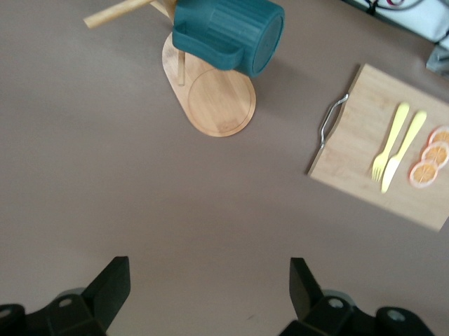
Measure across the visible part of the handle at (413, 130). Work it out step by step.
True size: about 10.3 cm
Edge pixels: (399, 159), (423, 110)
Size in pixels = sqrt((423 - 399)^2 + (159 - 110)^2) = 55 px
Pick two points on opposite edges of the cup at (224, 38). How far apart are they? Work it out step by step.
True size: about 12.0 cm
Edge pixels: (172, 38), (280, 38)
Size in pixels = 280 - 172 = 108 px
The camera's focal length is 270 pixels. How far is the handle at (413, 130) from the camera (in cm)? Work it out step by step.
Depth = focal length * true size / size in pixels = 270 * 10.3 / 55 = 50.6 cm
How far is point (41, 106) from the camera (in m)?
0.513
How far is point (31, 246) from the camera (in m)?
0.569
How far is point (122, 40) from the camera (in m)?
0.497
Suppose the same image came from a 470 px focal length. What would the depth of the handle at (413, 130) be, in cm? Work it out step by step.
Depth = focal length * true size / size in pixels = 470 * 10.3 / 55 = 88.0 cm
